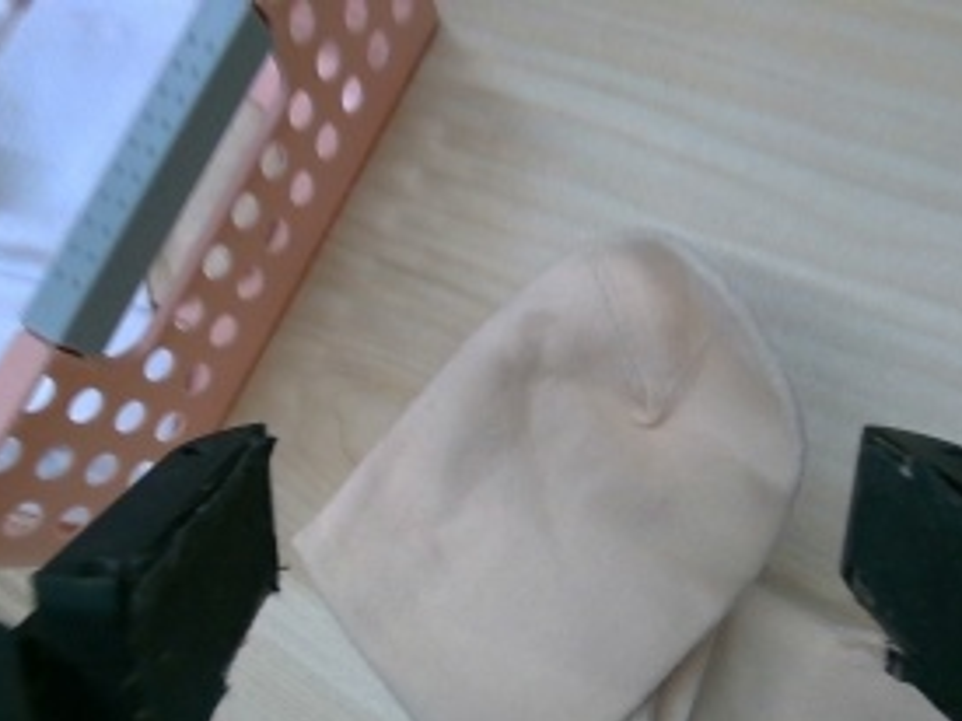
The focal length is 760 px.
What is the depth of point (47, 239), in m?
0.232
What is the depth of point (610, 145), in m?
0.211
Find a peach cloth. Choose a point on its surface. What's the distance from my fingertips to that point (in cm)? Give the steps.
Where the fingertips would meet: pixel (551, 477), depth ≈ 11.2 cm
Peach cloth: pixel (536, 547), depth ≈ 18.3 cm
Forward = object depth - fingertip depth = 18.3 - 11.2 = 7.1 cm
Right of the fingertips ≈ 0.2 cm
Down from the fingertips ≈ 2.2 cm
Distance = √(forward² + right² + down²) = √(7.1² + 0.2² + 2.2²) = 7.4 cm
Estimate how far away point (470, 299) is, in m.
0.213
